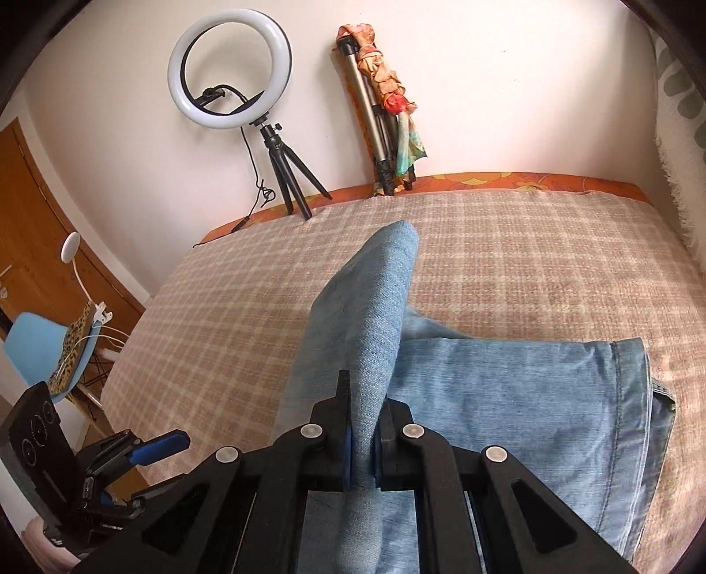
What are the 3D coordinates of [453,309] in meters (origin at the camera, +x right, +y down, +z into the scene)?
(0.098, 0.003, 0.265)

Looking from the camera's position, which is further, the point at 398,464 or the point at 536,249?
the point at 536,249

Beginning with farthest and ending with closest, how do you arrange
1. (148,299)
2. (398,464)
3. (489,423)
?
(148,299) → (489,423) → (398,464)

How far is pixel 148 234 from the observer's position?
3.053ft

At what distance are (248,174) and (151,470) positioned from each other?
659 mm

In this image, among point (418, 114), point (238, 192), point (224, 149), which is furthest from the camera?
point (238, 192)

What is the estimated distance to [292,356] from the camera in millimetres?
296

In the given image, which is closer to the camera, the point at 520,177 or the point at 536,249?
the point at 536,249

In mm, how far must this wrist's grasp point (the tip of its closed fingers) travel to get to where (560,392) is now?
138

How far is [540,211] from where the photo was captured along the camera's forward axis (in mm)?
314

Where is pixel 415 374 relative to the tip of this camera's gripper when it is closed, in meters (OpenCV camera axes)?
(0.043, 0.015, 0.067)

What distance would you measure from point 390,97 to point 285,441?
1.455 feet

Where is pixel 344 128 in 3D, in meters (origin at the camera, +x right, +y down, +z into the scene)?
(-0.023, -0.344, 0.446)

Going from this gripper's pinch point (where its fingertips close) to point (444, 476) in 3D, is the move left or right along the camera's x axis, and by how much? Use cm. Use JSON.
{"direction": "right", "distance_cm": 2.1}

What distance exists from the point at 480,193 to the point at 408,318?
0.957 ft

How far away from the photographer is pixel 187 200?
0.71 m

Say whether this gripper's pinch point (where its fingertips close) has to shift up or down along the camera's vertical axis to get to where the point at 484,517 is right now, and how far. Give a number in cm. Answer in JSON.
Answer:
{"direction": "down", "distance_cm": 2.0}

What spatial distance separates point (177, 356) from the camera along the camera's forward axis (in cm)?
38.4

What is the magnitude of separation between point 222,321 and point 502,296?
38.7cm

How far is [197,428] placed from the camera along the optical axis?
0.27m

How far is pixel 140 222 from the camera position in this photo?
87.9cm

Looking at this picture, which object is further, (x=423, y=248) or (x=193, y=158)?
(x=193, y=158)

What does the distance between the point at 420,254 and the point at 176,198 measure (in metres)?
0.83

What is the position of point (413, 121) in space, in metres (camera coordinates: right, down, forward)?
(0.093, -0.302, 0.365)

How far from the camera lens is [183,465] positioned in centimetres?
23.9

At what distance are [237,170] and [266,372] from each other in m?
0.55

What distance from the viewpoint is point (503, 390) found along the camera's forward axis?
0.528ft
